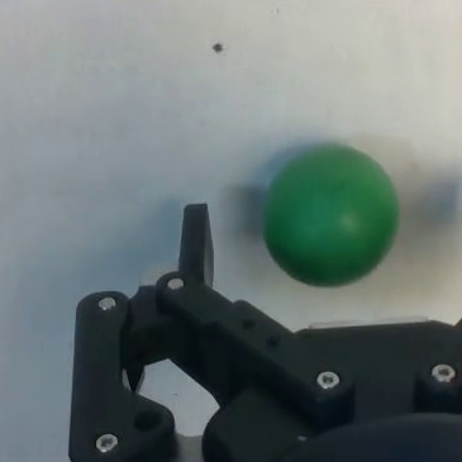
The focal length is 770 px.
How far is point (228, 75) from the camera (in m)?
0.241
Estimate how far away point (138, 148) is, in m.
0.257
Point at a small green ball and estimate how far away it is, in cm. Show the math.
Location: (332, 215)
Endpoints: (279, 265), (380, 164)
Size in the image = √((380 - 279)² + (265 - 164)²) = 143 px
True size ≈ 4.4 cm
Depth = focal length · true size / size in the image = 770 · 4.4 / 143 = 23.7 cm
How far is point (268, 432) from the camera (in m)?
0.135
